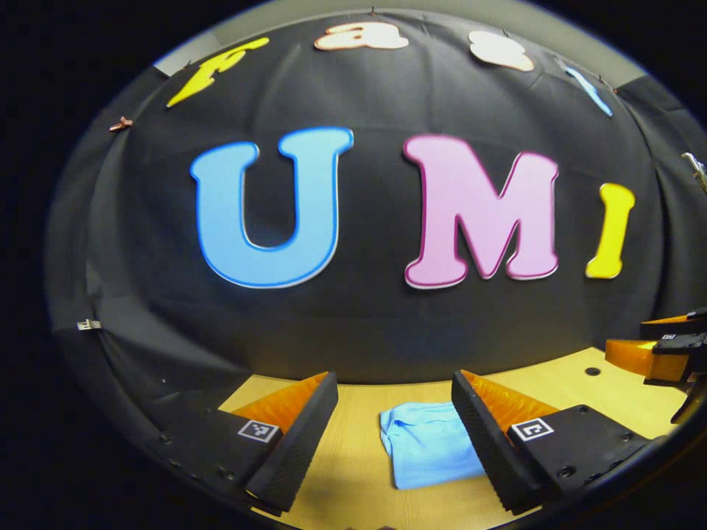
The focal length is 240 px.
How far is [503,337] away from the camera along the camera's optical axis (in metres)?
0.415

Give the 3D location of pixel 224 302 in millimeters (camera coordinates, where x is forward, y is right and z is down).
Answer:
(439, -272, 85)

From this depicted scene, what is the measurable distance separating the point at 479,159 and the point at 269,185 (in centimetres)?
38.0

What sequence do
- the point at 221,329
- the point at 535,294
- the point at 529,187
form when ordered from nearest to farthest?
the point at 529,187 → the point at 535,294 → the point at 221,329

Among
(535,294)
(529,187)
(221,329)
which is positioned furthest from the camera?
(221,329)

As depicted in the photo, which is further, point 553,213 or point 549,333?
point 549,333

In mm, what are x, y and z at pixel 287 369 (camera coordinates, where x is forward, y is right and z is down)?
(504, -168, 277)

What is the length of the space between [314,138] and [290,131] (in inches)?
2.24

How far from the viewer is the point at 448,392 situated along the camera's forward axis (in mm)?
442

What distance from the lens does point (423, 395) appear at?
447 millimetres

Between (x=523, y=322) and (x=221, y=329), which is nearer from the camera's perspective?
(x=523, y=322)

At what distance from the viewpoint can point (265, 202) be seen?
39.4 cm

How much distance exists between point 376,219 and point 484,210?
0.190m

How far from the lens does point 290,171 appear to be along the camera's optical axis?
0.383m

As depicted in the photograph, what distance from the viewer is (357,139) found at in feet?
1.205

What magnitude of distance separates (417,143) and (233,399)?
73.4 centimetres

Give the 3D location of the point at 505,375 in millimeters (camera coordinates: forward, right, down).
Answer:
(457, 374, 325)

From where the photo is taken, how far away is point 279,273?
1.344 feet

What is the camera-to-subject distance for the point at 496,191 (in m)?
0.354

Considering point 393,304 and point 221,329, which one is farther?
point 221,329

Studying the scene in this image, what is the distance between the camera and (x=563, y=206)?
33.7cm

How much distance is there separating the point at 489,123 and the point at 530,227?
25.4cm

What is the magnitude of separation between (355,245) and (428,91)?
1.271ft
